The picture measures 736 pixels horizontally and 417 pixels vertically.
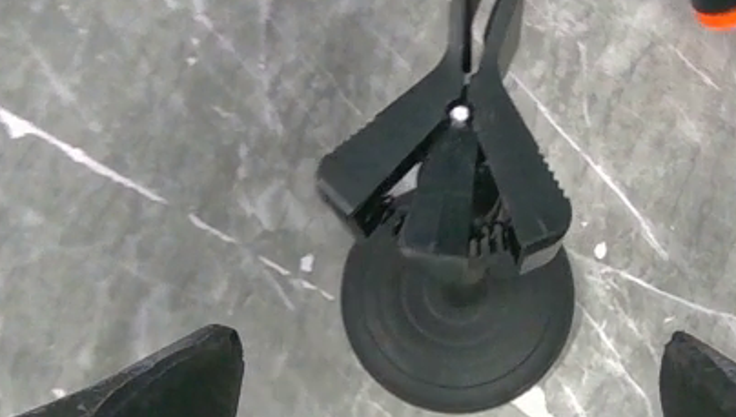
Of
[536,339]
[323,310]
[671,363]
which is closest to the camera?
[671,363]

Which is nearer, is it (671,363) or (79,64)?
(671,363)

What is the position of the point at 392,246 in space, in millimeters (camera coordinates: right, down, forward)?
(13, 18, 367)

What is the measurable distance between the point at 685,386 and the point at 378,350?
9.73 inches

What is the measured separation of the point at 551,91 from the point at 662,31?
6.8 cm

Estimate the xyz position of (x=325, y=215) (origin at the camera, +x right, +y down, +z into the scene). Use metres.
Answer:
(-0.019, 0.004, 0.392)

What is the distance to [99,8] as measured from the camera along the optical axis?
434 millimetres

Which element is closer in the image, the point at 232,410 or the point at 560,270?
the point at 232,410

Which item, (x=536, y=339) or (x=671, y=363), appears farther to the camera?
(x=536, y=339)

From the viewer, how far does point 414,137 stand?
6.26 inches

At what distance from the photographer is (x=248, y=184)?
1.314ft

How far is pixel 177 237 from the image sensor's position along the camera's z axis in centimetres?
39.7

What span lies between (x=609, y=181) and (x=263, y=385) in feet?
0.64

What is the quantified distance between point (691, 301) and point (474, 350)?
0.11 metres

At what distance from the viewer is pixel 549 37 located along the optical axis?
402 mm

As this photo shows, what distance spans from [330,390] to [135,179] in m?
0.14

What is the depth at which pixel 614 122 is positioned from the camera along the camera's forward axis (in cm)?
38.8

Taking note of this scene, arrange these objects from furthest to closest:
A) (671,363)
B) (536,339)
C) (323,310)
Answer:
(323,310) > (536,339) > (671,363)

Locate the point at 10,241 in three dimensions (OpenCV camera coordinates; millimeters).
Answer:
(-170, 17, 406)

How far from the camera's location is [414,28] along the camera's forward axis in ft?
1.35

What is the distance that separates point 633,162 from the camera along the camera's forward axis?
382 millimetres

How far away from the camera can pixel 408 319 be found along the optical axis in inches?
14.09

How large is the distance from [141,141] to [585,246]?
22.6 cm
